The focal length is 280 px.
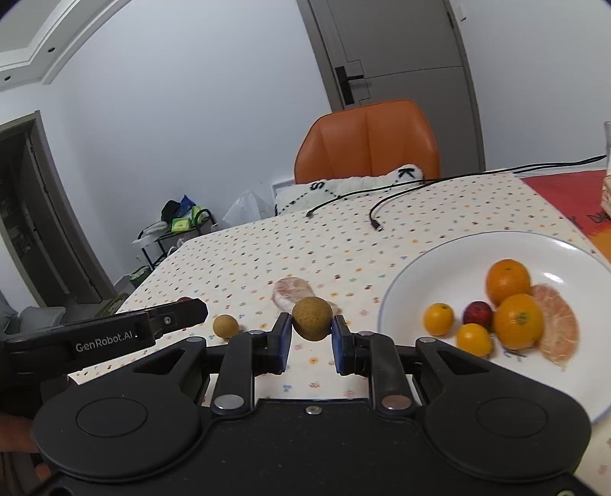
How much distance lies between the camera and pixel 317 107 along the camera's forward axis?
5.006ft

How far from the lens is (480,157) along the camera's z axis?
1503 mm

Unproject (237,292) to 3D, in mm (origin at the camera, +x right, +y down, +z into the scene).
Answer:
(-99, 53, 357)

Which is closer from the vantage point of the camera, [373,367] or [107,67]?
[373,367]

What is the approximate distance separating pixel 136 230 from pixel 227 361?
8.396ft

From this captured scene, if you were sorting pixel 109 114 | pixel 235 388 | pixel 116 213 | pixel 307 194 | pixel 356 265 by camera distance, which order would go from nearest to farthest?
pixel 235 388
pixel 356 265
pixel 307 194
pixel 109 114
pixel 116 213

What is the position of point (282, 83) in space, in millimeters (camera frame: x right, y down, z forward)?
(-191, -995, 1471)

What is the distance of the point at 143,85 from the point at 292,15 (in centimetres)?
113.7

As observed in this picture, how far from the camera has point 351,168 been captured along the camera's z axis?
890 mm

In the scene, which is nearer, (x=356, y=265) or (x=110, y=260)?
(x=356, y=265)

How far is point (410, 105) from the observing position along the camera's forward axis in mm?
726

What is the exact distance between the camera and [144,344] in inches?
4.39

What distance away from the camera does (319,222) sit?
481 mm

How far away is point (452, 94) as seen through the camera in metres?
1.350

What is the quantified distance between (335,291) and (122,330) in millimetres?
228

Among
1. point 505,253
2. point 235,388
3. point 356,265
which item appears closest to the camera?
point 235,388

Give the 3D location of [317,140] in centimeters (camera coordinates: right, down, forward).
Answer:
(1.1, -36.7, 89.2)

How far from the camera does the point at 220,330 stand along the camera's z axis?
27.1cm

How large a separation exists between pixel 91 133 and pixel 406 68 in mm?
2424

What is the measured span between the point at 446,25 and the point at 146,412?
6.275 feet

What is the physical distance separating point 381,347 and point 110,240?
9.548 feet

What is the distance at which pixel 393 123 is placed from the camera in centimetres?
76.9

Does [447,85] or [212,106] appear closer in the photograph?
[447,85]
